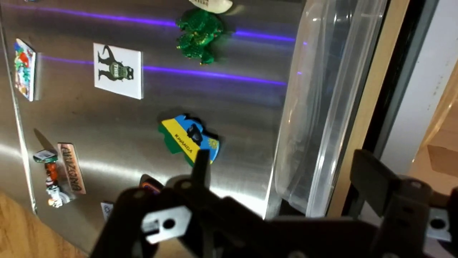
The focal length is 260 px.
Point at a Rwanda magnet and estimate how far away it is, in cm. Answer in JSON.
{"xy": [190, 138], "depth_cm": 27.1}
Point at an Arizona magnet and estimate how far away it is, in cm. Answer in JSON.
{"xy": [72, 168], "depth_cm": 40.3}
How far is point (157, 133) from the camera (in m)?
0.30
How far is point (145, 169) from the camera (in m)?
0.33
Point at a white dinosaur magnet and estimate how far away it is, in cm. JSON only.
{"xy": [118, 70], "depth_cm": 29.7}
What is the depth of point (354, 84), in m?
0.17
